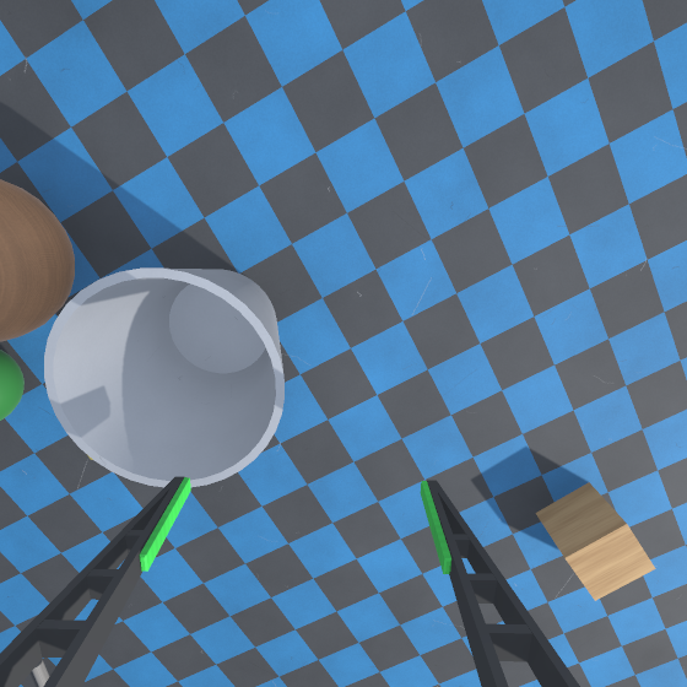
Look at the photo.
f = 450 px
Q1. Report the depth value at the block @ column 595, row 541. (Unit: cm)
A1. 22.8

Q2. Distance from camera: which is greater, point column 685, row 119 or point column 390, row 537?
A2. point column 390, row 537

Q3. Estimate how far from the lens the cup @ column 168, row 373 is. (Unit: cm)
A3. 21.0

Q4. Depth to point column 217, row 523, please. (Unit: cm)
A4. 26.1

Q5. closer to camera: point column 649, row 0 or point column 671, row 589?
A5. point column 649, row 0

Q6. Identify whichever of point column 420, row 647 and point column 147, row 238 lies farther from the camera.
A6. point column 420, row 647

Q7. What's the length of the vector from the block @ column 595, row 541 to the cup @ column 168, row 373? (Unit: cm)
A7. 22.6

